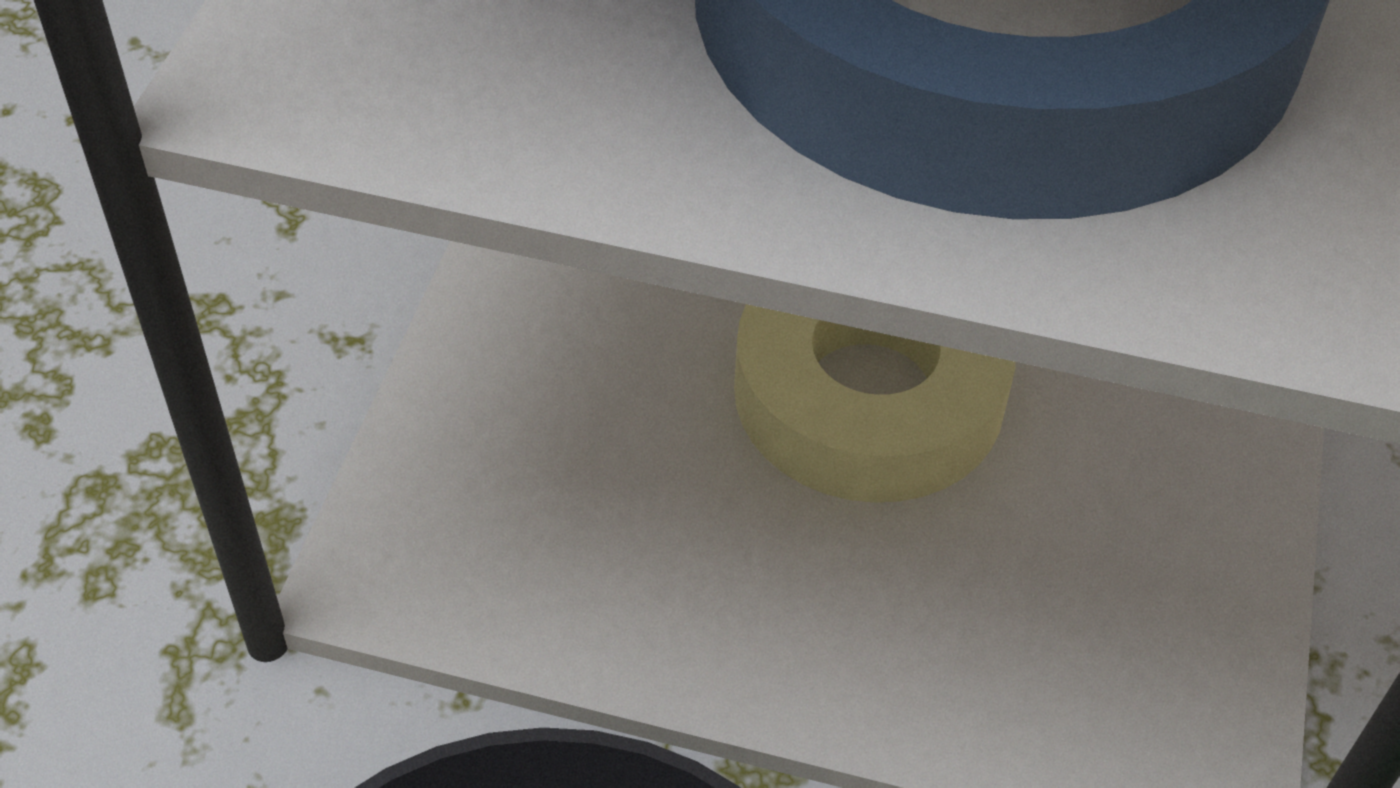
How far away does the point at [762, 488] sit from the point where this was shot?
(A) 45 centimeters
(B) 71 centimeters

A

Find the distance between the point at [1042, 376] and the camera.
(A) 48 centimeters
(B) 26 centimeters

A

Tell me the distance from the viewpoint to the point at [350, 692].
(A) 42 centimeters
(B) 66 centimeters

A

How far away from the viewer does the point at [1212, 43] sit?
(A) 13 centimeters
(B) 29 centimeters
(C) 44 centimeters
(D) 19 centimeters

B

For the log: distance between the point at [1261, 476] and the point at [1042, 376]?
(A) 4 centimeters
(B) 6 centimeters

B

